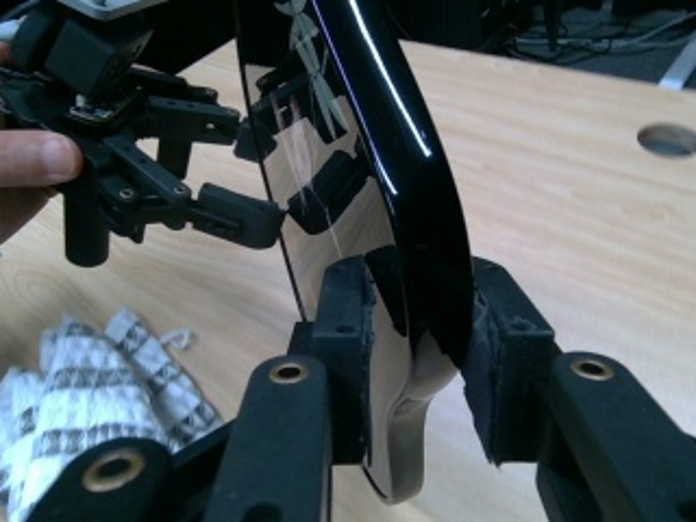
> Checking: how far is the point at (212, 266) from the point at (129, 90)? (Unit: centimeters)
16.1 cm.
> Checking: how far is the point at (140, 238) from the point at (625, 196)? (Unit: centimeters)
33.5 cm.
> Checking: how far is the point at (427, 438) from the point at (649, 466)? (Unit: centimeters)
22.0 cm.
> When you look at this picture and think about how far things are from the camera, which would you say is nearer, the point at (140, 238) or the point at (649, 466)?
The point at (649, 466).
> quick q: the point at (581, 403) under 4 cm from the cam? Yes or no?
No.
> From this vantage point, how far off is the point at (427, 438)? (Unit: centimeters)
25.5 cm.
